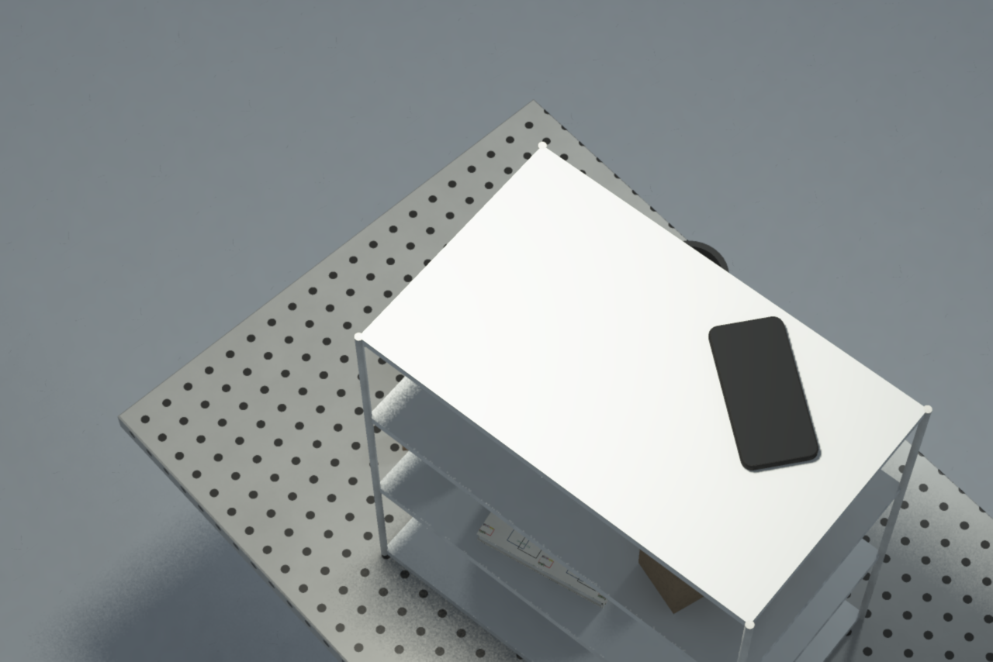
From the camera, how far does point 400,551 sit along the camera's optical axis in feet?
9.138

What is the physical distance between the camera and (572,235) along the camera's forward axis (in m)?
2.398

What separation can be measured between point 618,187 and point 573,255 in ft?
2.127

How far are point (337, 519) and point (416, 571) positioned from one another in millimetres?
114

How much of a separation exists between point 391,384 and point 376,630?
305mm

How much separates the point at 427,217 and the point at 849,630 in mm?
713

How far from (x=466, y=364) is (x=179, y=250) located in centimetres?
175.7

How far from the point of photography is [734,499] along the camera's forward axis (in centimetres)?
226.4

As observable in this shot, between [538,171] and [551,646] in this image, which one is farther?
[551,646]

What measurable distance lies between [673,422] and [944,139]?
1932 mm

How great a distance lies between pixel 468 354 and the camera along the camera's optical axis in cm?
233.7

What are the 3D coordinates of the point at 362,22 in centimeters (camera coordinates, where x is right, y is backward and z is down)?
(-22.7, -422.4, -52.3)

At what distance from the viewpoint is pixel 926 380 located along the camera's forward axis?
3891 mm

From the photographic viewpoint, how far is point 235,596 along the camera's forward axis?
372.8 centimetres

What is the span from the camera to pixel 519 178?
2429mm

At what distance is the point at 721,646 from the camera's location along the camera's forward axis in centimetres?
237.4

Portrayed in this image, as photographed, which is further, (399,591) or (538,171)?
(399,591)

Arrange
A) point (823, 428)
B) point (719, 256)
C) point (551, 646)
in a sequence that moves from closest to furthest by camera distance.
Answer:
point (823, 428) → point (551, 646) → point (719, 256)

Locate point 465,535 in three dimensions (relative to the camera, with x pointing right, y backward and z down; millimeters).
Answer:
(-33, -2613, 214)

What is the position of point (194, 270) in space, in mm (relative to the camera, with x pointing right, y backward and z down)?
(-484, -3997, -98)

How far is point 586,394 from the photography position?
7.600 ft

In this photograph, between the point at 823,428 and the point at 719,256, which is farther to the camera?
the point at 719,256

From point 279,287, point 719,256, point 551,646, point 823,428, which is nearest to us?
point 823,428
